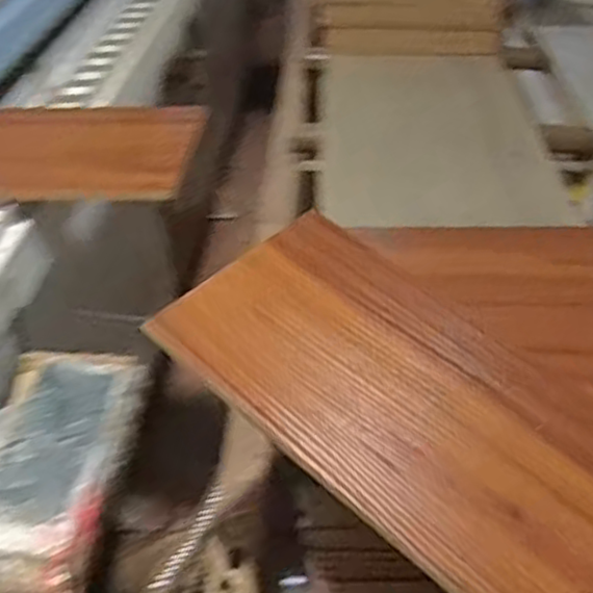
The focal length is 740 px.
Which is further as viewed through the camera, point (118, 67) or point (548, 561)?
point (118, 67)

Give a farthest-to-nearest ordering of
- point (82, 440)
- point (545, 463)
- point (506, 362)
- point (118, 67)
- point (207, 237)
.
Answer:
point (207, 237) → point (118, 67) → point (82, 440) → point (506, 362) → point (545, 463)

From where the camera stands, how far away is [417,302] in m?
0.591

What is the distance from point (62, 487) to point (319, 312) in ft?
0.934

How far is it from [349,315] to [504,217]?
667mm

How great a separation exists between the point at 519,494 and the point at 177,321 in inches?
10.60

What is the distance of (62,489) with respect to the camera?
671mm

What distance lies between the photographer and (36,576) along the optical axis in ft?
1.865

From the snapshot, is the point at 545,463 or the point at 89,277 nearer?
the point at 545,463

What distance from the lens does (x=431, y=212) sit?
1233 millimetres

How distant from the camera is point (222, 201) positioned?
2455 mm

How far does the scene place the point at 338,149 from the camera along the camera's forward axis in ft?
4.388

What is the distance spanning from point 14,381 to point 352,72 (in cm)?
90.7

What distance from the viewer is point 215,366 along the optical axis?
0.533m

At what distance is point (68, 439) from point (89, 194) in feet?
0.822

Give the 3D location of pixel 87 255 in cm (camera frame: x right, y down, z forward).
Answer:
(-34.8, -7.1, 125.9)

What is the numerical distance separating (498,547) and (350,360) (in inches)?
6.44

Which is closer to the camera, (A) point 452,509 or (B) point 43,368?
(A) point 452,509

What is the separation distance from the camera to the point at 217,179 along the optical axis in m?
2.491

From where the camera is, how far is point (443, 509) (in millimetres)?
476

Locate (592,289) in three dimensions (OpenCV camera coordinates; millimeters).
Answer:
(311, -7, 756)

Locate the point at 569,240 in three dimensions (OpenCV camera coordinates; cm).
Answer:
(31.2, -6.4, 82.0)

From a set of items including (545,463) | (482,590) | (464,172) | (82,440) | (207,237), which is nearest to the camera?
(482,590)
